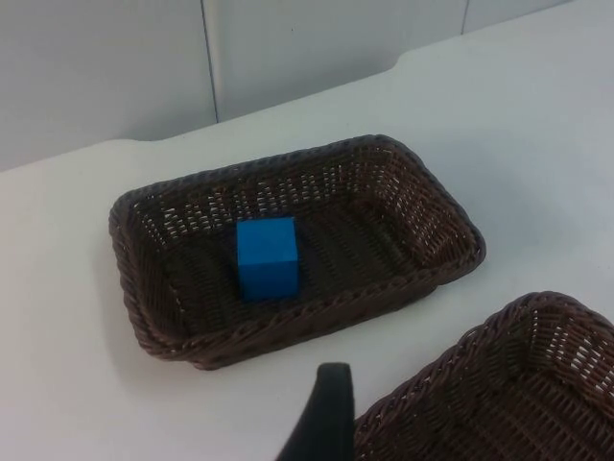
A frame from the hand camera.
Camera-to-blue cube at (x=267, y=257) range? (in centimetres) Return JSON.
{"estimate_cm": 48.0}
Measure the spot at pixel (x=13, y=186) to the blue cube at (x=267, y=257), straight line. (in centimetres) Return JSON.
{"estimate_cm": 33.3}
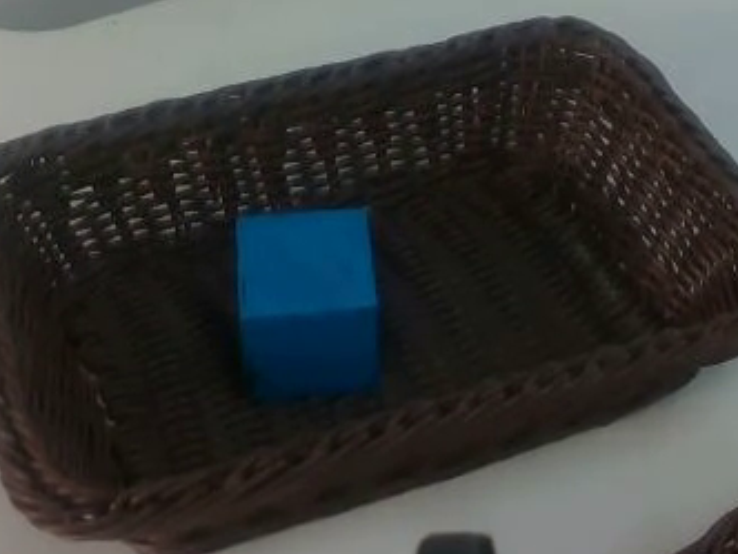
Camera-to-blue cube at (x=307, y=301) range? (in centimetres) Return JSON.
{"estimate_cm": 48.2}
Measure the blue cube at (x=307, y=301) to the spot at pixel (x=610, y=154), straight line. (in centimetres) Return JSON.
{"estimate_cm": 17.1}
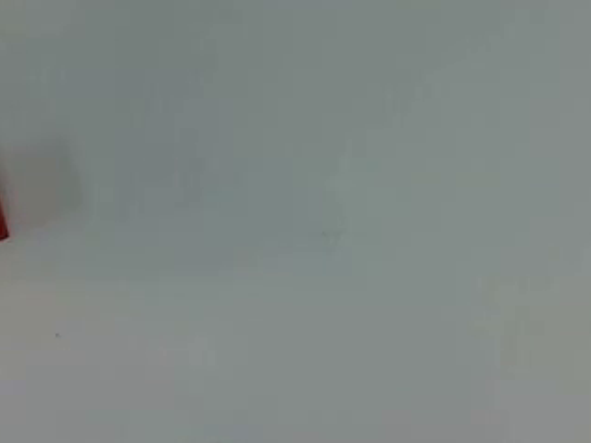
Camera-to-spot at pixel (x=373, y=223) range? (in centimetres) Return JSON.
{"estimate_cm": 49.9}
Measure the spot at pixel (x=388, y=23) to the spot at pixel (x=528, y=273), straight line. (in centimetres) Return JSON.
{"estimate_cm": 17.1}
